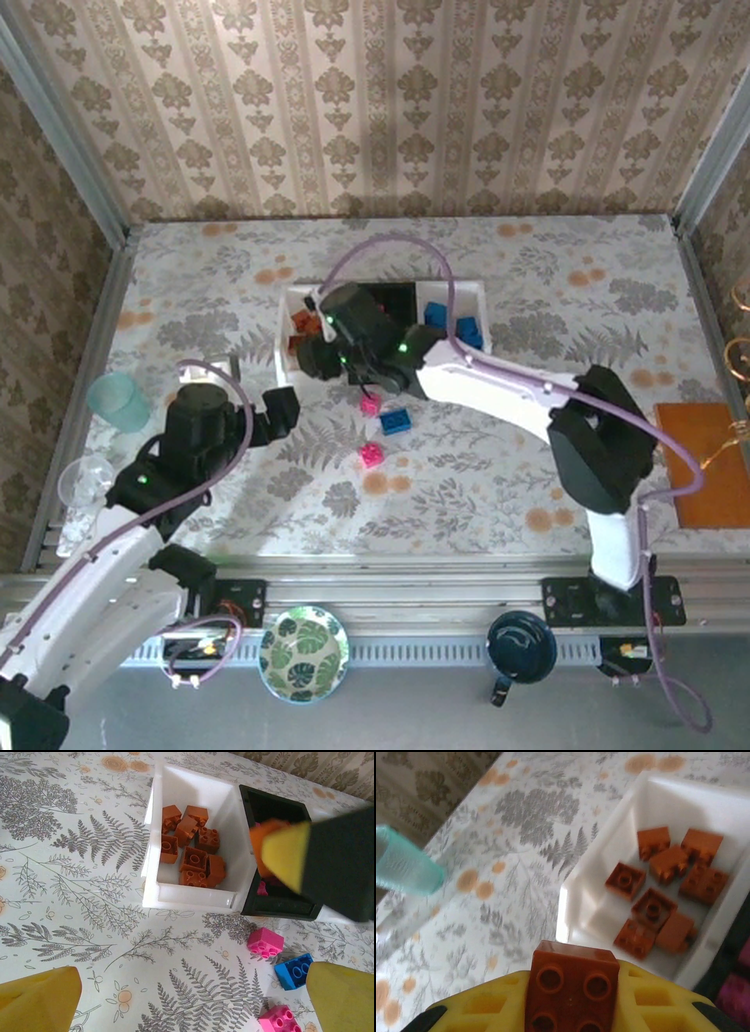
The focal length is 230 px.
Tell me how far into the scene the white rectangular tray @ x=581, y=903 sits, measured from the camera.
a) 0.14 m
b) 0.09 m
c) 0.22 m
c
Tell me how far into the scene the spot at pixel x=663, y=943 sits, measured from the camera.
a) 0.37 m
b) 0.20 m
b
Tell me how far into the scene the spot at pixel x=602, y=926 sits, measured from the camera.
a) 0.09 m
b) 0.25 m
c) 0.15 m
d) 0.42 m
b
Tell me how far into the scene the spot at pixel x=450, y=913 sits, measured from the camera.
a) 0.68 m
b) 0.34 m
b
